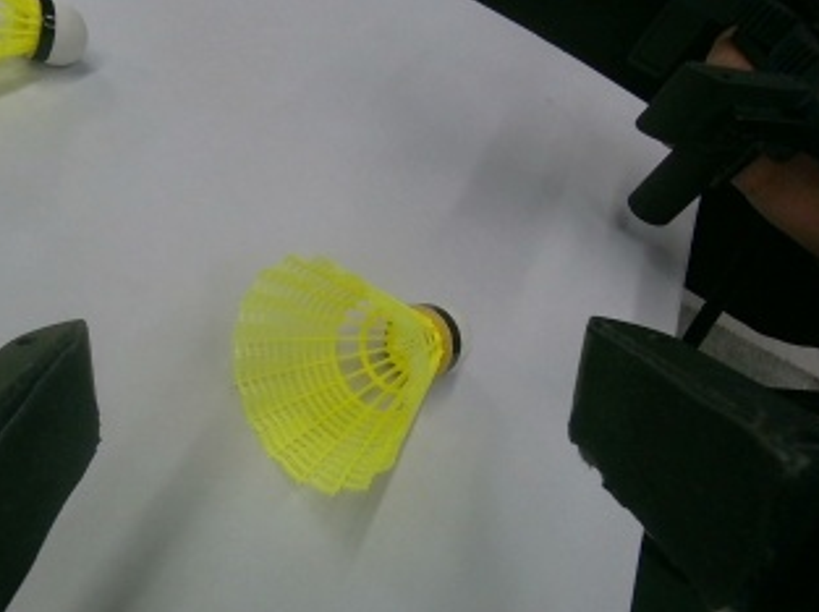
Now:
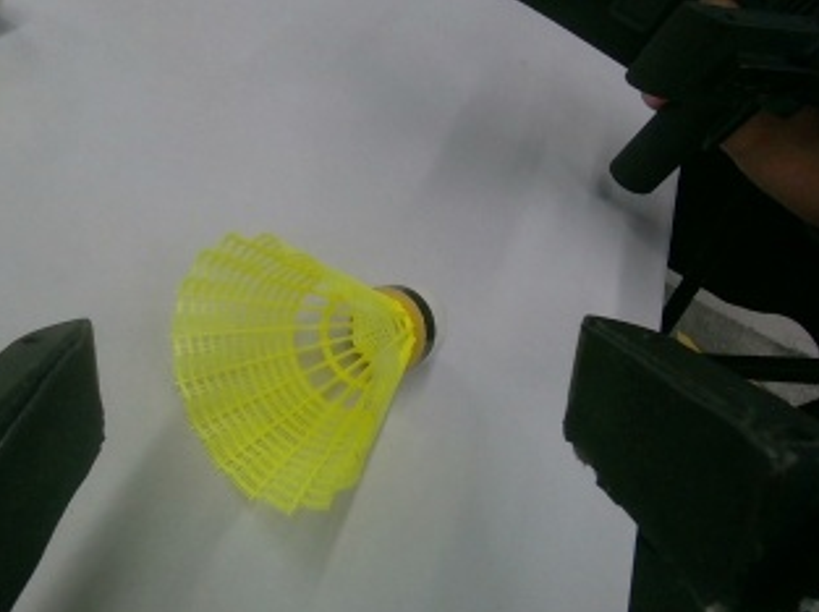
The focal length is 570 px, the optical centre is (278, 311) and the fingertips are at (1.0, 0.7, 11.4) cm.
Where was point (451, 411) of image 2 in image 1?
[473, 418]
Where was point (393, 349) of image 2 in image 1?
[424, 358]
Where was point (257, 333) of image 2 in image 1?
[305, 341]
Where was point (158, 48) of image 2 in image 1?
[216, 86]
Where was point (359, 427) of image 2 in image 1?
[393, 425]
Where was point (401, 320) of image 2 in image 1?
[431, 334]
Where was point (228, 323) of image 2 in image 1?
[281, 331]
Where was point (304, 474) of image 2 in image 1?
[344, 463]
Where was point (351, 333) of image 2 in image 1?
[386, 345]
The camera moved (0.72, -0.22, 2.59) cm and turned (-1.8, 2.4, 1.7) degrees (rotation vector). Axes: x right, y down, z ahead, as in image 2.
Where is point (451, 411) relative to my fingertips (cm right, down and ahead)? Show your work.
Match in image 1: (473, 418)
Lens distortion: small
Corrected for the turn = (473, 418) rotated by (1.8, -2.4, -1.7) degrees = (449, 393)
Disparity in y = 393 - 411 = -18 px
Pixels from centre = 393 - 311 = 82 px
Depth = (focal length * move down - pixels from centre * move ahead) / disparity = (570 * (-0.22) - 82 * 2.59) / (-18) = (-125.4 - 212.38) / (-18) = -337.78 / (-18) = 18.8 cm
Right of the camera = (x - centre x) * depth / focal length = (451 - 278) * 18.8 / 570 = 5.7 cm
Down from the camera = (y - centre y) * depth / focal length = (411 - 311) * 18.8 / 570 = 3.3 cm
From the fingertips = (right, down, depth) - fingertips = (5.7, 3.3, 18.8) - (1.0, 0.7, 11.4) = (4.7, 2.6, 7.4) cm
Between the fingers? no
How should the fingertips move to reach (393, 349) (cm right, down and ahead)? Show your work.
Match in image 1: (424, 358)
Lens distortion: small
Corrected for the turn = (424, 358) rotated by (1.8, -2.4, -1.7) degrees = (400, 336)
Disparity in y = 336 - 349 = -13 px
Pixels from centre = 336 - 311 = 25 px
Depth = (focal length * move down - pixels from centre * move ahead) / disparity = (570 * (-0.22) - 25 * 2.59) / (-13) = (-125.4 - 64.75) / (-13) = -190.15 / (-13) = 14.6 cm
Right of the camera = (x - centre x) * depth / focal length = (393 - 278) * 14.6 / 570 = 2.9 cm
Down from the camera = (y - centre y) * depth / focal length = (349 - 311) * 14.6 / 570 = 1.0 cm
From the fingertips = (right, down, depth) - fingertips = (2.9, 1.0, 14.6) - (1.0, 0.7, 11.4) = (1.9, 0.3, 3.2) cm
Between the fingers? no
